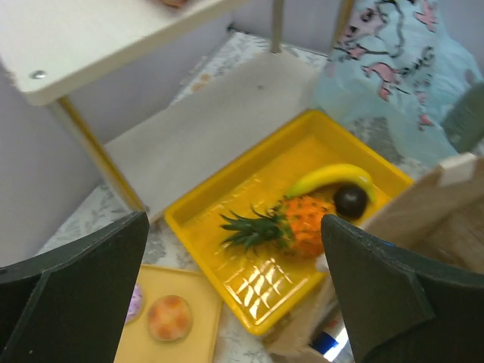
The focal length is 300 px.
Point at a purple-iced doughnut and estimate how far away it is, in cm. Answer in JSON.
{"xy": [138, 299], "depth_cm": 46.4}
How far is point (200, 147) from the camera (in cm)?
56.8
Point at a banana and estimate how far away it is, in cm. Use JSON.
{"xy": [336, 173], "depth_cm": 51.5}
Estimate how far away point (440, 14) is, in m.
0.531
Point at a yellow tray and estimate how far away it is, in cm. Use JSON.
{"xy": [159, 281], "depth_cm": 50.1}
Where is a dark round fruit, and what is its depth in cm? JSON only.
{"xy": [350, 198], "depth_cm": 50.1}
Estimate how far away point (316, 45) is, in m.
0.827
